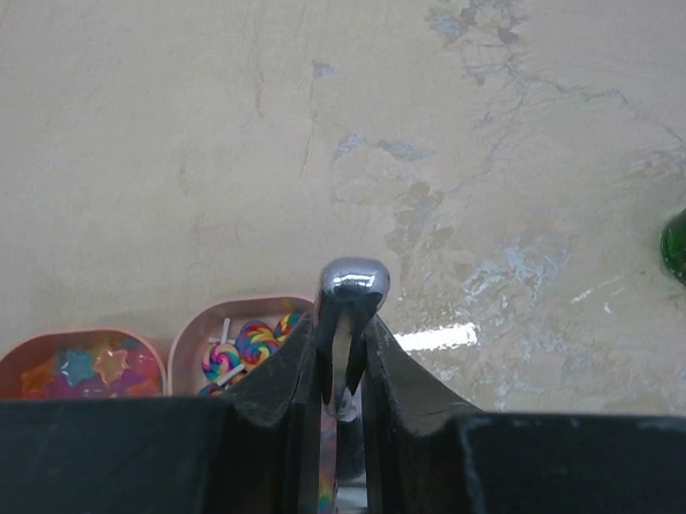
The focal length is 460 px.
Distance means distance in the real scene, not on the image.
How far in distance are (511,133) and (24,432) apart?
36.0 cm

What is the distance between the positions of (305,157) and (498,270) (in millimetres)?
159

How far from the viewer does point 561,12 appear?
1.244 feet

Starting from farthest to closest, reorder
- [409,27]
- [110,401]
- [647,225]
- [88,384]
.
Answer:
[409,27] > [647,225] > [88,384] > [110,401]

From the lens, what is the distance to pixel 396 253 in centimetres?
31.2

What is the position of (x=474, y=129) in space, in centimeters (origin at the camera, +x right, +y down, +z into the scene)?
(9.9, -9.6, 34.3)

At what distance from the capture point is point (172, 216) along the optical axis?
319mm

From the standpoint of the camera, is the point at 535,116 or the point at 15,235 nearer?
the point at 15,235

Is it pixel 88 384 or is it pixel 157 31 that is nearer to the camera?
pixel 88 384

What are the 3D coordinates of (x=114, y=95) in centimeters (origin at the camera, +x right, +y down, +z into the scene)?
(-17.5, -12.4, 34.9)

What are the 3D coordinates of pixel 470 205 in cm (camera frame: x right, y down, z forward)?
(9.1, -3.7, 32.4)

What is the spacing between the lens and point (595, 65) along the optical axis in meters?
0.363

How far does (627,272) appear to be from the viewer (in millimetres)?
310

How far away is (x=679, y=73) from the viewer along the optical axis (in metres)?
0.361

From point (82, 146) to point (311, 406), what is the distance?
0.331 metres

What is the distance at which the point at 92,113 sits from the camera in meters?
0.344

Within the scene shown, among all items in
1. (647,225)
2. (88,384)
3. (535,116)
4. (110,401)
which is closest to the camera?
(110,401)

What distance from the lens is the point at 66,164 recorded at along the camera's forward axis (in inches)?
13.02

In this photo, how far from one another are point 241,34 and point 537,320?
313mm

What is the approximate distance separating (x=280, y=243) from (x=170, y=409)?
282 mm

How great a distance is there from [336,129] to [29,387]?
0.858 ft

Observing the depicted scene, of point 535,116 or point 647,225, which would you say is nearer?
point 647,225

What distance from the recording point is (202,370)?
0.278 meters
